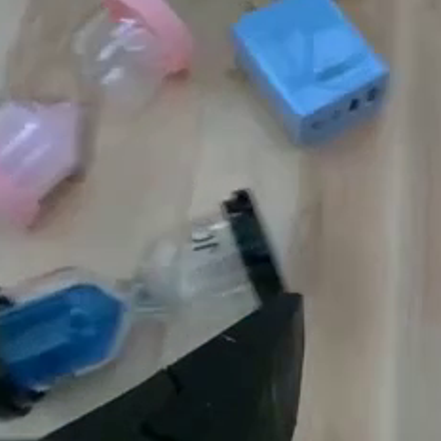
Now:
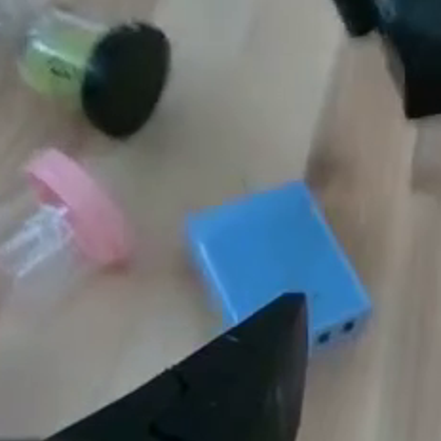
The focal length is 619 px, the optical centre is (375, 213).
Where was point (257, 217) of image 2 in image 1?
[289, 16]
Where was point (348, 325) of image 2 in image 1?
[371, 94]
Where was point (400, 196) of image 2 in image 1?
out of view
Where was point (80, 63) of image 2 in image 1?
out of view
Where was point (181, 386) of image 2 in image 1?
on the gripper
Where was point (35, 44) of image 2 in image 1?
out of view
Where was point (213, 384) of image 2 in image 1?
on the gripper
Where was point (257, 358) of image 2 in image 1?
on the gripper
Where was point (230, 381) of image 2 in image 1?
on the gripper
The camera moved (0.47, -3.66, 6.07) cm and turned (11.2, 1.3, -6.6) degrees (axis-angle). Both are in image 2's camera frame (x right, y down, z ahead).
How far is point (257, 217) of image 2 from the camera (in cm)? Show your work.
In image 1: (289, 16)
Lens distortion: small
Corrected for the turn = (289, 16) rotated by (-11.2, -1.3, 6.6) degrees = (294, 133)
Parallax in y = 133 − 217 = -84 px
Pixels from centre = 133 − 213 = -80 px
Depth = (focal length × move down − pixels from centre × move ahead) ÷ parallax = (619 × (-3.66) − (-80) × 6.07) ÷ (-84) = (-2265.54 − (-485.6)) ÷ (-84) = -1779.94 ÷ (-84) = 21.2 cm
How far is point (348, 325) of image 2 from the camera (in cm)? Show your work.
In image 1: (371, 94)
Lens distortion: small
Corrected for the turn = (371, 94) rotated by (-11.2, -1.3, 6.6) degrees = (364, 216)
Parallax in y = 216 − 325 = -109 px
Pixels from centre = 216 − 213 = 3 px
Depth = (focal length × move down − pixels from centre × move ahead) ÷ parallax = (619 × (-3.66) − 3 × 6.07) ÷ (-109) = (-2265.54 − 18.21) ÷ (-109) = -2283.75 ÷ (-109) = 21.0 cm
